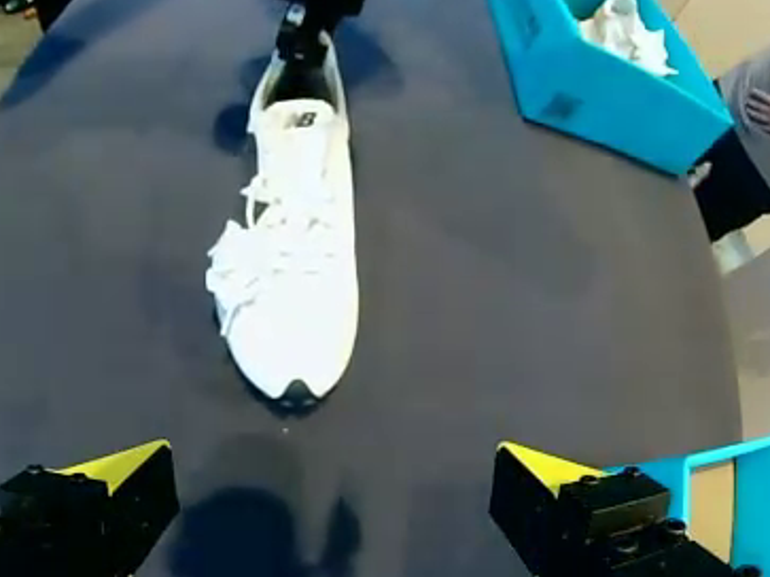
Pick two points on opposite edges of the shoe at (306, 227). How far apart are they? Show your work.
True span ≈ 9.5 cm
Edge pixels: (223, 232), (352, 225)
Span in the image = √((352 − 223)² + (232 − 225)²) = 129 px
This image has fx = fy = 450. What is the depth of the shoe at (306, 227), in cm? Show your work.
Distance = focal length × true span / span in the image = 450 × 9.5 / 129 = 33.1 cm
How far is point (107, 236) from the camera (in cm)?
35.2
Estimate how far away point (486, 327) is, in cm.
37.5
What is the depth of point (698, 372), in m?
0.400
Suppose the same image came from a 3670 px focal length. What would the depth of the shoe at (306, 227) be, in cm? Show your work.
Distance = focal length × true span / span in the image = 3670 × 9.5 / 129 = 270.3 cm
